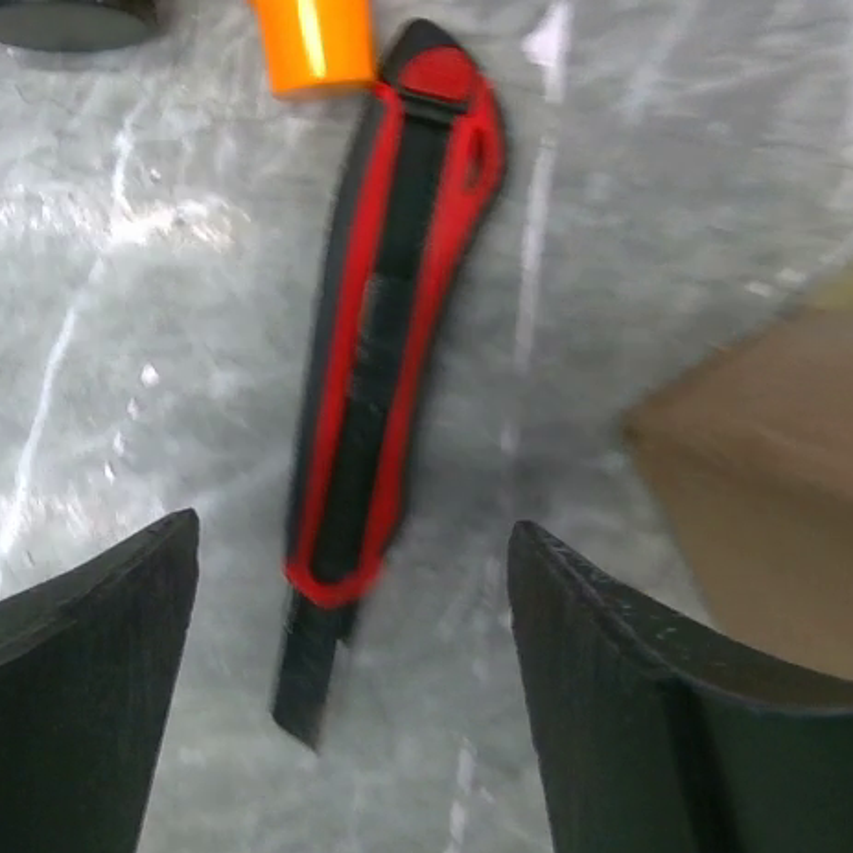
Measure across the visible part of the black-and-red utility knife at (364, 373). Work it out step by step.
Physical size ≈ 15.7 cm
Endpoints: (284, 639), (462, 50)
Size in pixels = √((462 − 284)² + (639 − 50)²) = 615 px
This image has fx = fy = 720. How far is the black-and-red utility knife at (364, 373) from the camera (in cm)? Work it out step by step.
Depth = focal length × physical size / size in pixels = 720 × 15.7 / 615 = 18.4 cm
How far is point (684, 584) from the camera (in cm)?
22.5
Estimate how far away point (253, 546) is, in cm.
20.5
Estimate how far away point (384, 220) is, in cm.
17.4
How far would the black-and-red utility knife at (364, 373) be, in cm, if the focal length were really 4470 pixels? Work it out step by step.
Depth = focal length × physical size / size in pixels = 4470 × 15.7 / 615 = 114.1 cm
